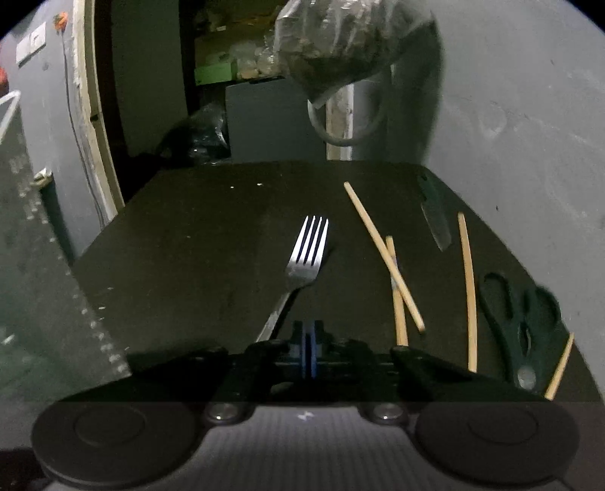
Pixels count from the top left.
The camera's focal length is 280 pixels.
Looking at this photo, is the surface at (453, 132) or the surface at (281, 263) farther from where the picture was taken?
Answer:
the surface at (453, 132)
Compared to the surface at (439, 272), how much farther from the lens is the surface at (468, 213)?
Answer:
0.085 meters
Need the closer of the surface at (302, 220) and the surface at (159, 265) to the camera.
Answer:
the surface at (159, 265)
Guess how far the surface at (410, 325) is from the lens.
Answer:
0.181 meters
